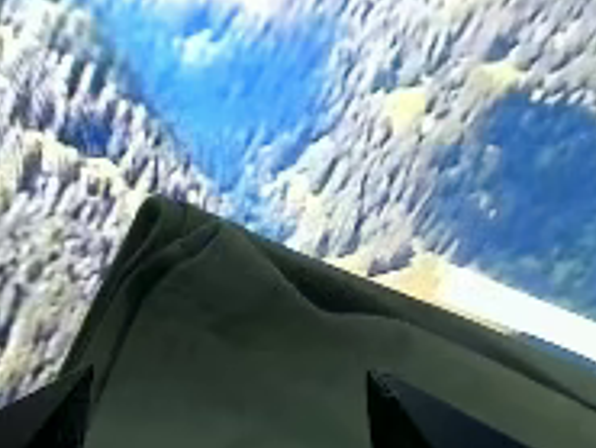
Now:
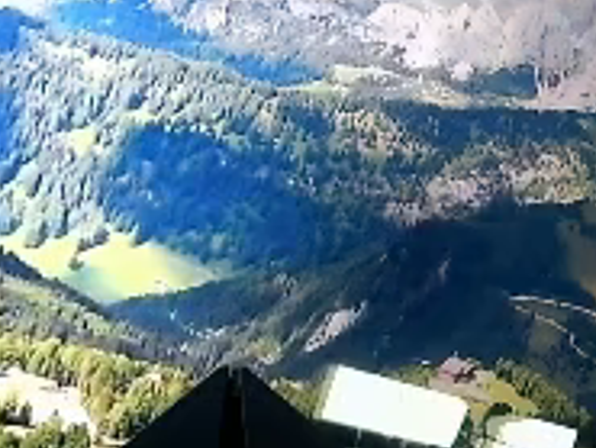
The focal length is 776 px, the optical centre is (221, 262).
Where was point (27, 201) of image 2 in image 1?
[308, 199]
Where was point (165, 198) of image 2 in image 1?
[506, 205]
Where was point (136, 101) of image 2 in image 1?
[502, 47]
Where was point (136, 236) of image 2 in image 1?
[451, 260]
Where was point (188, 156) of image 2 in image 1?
[555, 142]
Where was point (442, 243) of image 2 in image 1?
out of view
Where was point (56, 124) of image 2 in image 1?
[373, 78]
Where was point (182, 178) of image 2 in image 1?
[537, 176]
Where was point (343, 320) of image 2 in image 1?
out of view
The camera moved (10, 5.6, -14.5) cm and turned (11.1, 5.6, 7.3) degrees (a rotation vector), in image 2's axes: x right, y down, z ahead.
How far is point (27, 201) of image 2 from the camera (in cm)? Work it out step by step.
In image 1: (308, 199)
Lens distortion: small
With the camera's turn undone = (308, 199) rotated by (-11.1, -5.6, -7.3) degrees = (233, 344)
Disparity in x = 233 - 27 = 206 px
Pixels from centre = 233 - 221 = 12 px
Depth = (focal length · move right - pixels from centre · move ahead) / disparity = (776 · 10 - 12 · (-14.5)) / 206 = (7760 - (-174)) / 206 = 7934 / 206 = 38.5 cm
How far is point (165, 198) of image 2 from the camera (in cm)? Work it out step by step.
In image 1: (506, 205)
Lens distortion: small
With the camera's turn undone = (506, 205) rotated by (-11.1, -5.6, -7.3) degrees = (423, 325)
Disparity in x = 423 - 165 = 258 px
Pixels from centre = 423 - 221 = 202 px
Depth = (focal length · move right - pixels from centre · move ahead) / disparity = (776 · 10 - 202 · (-14.5)) / 258 = (7760 - (-2929)) / 258 = 10689 / 258 = 41.4 cm
